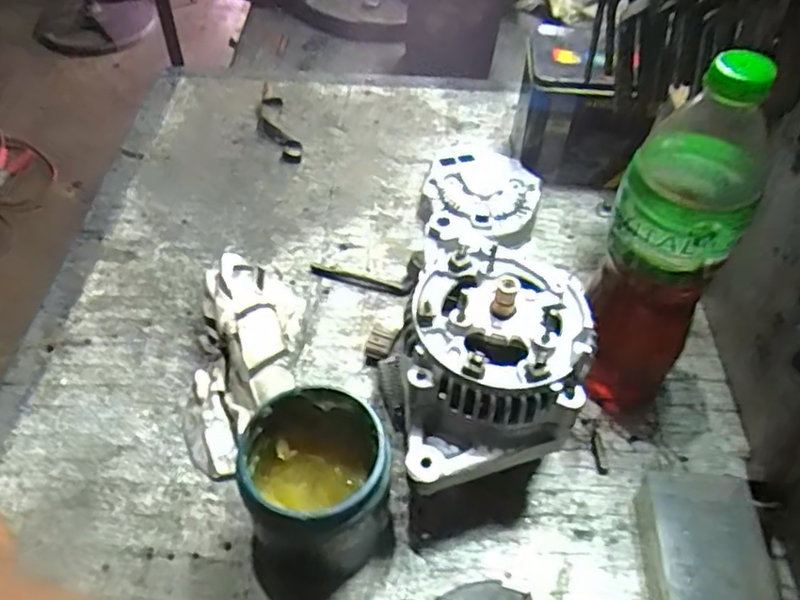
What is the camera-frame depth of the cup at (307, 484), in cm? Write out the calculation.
Edge pixels: (322, 385), (322, 567)
Actual span parallel to the image plane ≈ 11.6 cm
Span in the image = 567 - 385 = 182 px
Focal length ≈ 660 px
Depth = focal length × actual span / span in the image = 660 × 11.6 / 182 = 42.1 cm
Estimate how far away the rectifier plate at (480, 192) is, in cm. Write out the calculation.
Edge pixels: (425, 177), (538, 209)
Actual span parallel to the image plane ≈ 11.6 cm
Span in the image = √((538 - 425)² + (209 - 177)²) = 117 px
Depth = focal length × actual span / span in the image = 660 × 11.6 / 117 = 65.4 cm
